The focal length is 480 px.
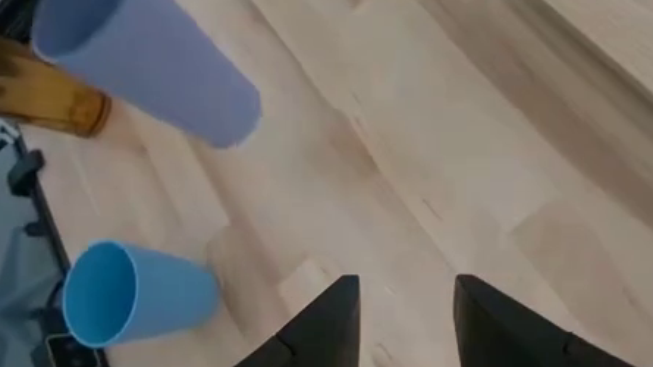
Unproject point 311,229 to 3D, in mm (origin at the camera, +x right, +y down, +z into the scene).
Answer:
(-12, 40, 407)

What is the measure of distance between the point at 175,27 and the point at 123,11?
3.6cm

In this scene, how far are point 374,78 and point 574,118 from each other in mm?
164

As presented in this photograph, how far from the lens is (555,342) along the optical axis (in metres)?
0.069

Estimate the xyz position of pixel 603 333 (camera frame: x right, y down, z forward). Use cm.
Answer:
(18.0, 9.7, 28.9)

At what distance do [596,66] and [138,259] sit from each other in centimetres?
35.9

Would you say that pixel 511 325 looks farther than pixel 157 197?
No

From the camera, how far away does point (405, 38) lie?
0.407m

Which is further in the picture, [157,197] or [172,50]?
[157,197]

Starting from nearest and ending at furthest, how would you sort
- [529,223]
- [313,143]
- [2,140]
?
[529,223]
[313,143]
[2,140]

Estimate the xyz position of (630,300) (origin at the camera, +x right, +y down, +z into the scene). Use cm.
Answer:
(19.6, 7.5, 28.6)

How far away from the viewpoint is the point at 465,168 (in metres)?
0.357

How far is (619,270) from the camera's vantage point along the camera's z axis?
293 mm

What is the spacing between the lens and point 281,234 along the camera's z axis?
1.379ft

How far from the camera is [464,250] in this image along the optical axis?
13.52 inches

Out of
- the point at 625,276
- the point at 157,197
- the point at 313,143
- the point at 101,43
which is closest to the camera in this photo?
the point at 101,43

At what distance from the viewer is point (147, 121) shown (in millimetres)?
532

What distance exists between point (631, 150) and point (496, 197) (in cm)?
9.4

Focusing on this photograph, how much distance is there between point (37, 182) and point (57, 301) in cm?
16.2

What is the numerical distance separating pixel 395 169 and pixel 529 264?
0.415 ft

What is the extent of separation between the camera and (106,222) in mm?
527

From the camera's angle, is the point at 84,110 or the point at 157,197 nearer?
the point at 157,197

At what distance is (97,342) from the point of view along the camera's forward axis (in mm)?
362
